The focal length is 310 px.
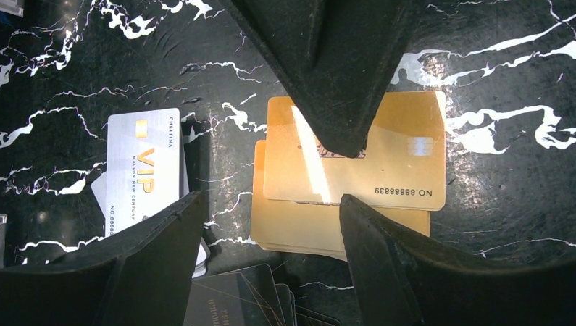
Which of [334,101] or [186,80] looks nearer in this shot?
[334,101]

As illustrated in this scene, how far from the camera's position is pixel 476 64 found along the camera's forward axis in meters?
0.159

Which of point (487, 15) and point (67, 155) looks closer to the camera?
point (487, 15)

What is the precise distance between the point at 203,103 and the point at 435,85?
134 millimetres

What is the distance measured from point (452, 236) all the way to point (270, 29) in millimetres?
132

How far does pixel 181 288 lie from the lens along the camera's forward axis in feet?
0.367

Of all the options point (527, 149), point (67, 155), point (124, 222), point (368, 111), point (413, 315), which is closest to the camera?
point (413, 315)

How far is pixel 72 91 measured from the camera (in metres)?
0.230

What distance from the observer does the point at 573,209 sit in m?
0.144

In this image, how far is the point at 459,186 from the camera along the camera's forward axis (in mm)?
157

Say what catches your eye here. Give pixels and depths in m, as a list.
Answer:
- silver VIP card (145,171): 0.185 m

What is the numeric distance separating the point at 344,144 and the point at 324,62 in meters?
0.030

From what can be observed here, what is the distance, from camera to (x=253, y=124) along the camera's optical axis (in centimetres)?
18.8

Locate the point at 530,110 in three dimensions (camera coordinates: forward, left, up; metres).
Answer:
(0.151, -0.115, 0.025)

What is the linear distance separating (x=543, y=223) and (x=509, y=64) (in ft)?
0.251

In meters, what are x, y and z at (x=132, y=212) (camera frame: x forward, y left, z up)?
(0.185, 0.095, -0.030)

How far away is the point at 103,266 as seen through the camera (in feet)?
0.207

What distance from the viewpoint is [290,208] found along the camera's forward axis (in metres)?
0.160
